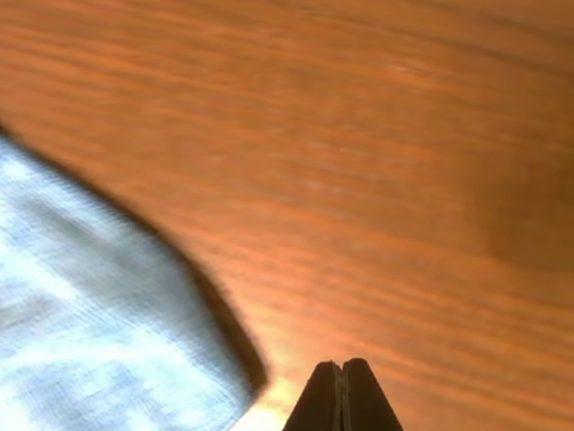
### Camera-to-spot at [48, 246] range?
approx. 0.200 metres

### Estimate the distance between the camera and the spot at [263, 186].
approx. 0.174 metres

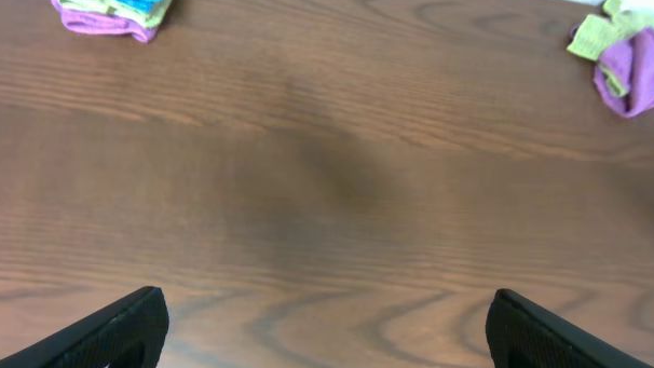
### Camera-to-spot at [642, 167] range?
approx. 0.521 metres

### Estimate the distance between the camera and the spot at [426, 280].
approx. 0.384 metres

